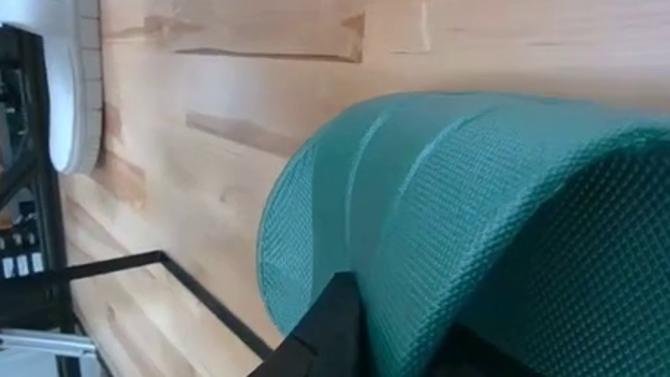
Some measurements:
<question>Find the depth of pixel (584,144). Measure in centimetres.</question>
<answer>Its depth is about 7.3 centimetres.</answer>
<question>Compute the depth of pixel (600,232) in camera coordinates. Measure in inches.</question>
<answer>I'd estimate 3.9 inches.</answer>
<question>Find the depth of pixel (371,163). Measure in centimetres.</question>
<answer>It's 11.1 centimetres away.</answer>
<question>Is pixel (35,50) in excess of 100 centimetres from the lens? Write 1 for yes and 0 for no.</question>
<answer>0</answer>
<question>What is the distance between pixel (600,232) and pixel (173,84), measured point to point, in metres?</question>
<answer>Roughly 0.272 metres.</answer>
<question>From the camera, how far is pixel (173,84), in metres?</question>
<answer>Roughly 0.307 metres from the viewpoint.</answer>
